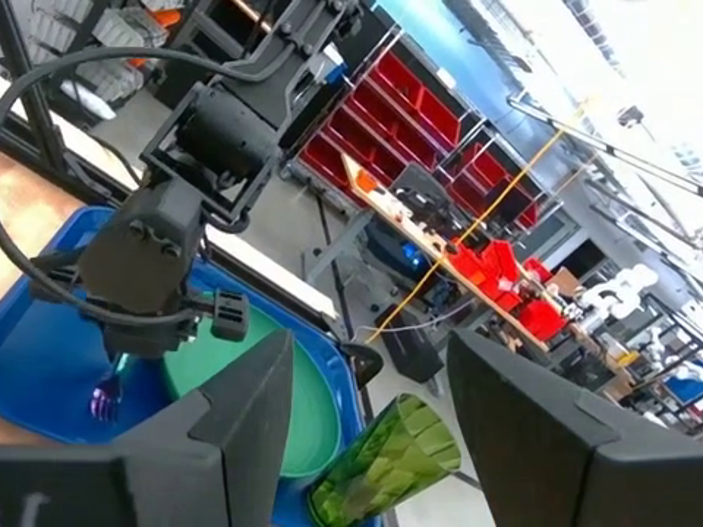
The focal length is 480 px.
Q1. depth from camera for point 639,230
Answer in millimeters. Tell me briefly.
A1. The z-distance from the camera to point 639,230 is 5050 mm.

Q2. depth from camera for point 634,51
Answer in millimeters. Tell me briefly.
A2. The z-distance from the camera to point 634,51 is 4035 mm.

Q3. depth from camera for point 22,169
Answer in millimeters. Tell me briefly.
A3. The z-distance from the camera to point 22,169 is 540 mm.

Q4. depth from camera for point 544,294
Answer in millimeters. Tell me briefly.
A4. The z-distance from the camera to point 544,294 is 3156 mm.

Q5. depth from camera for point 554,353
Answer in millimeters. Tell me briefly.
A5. The z-distance from the camera to point 554,353 is 3228 mm.

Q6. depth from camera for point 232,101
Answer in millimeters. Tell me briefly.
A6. The z-distance from the camera to point 232,101 is 312 mm.

